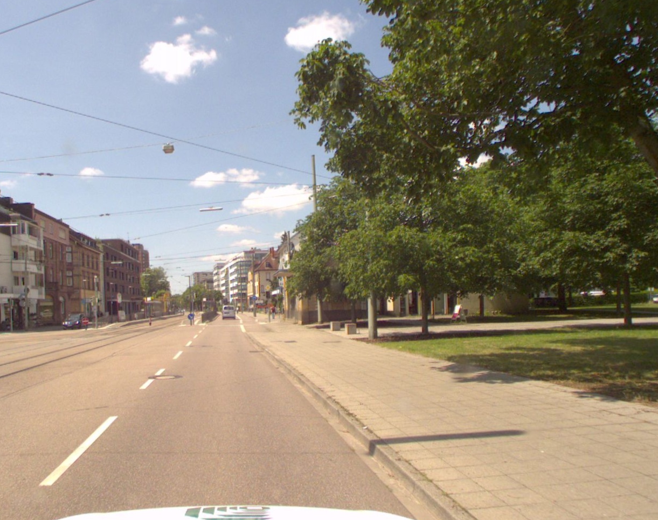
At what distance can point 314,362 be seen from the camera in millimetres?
13449

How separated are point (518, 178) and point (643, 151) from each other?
5154 mm

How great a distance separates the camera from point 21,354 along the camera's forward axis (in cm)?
1885

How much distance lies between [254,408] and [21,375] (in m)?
8.23

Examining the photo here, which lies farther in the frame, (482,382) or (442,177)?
(442,177)

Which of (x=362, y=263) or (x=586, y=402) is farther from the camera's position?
(x=362, y=263)

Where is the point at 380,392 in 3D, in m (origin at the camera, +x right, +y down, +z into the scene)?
(0.75, 2.10, 8.55)

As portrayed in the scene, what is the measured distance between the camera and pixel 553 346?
15212mm

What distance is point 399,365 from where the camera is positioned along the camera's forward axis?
1192 centimetres

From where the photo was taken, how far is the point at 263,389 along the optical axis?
9672mm

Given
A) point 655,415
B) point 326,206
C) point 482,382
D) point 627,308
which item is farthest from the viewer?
point 326,206

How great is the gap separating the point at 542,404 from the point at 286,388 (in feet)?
14.8

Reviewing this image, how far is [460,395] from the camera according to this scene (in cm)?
791

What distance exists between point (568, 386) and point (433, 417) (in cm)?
267

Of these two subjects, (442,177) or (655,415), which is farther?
(442,177)

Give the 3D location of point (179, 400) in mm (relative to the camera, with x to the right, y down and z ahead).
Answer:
(-2507, 2308, 8271)

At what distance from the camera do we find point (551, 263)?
87.7 ft

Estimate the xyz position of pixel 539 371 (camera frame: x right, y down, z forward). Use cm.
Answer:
(356, 198, 1004)

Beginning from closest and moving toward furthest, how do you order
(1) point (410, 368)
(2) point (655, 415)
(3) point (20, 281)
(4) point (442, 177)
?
(2) point (655, 415), (1) point (410, 368), (4) point (442, 177), (3) point (20, 281)

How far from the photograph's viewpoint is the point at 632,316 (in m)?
24.5

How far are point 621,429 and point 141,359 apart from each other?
534 inches

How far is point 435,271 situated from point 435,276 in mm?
233

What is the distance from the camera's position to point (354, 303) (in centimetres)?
3438
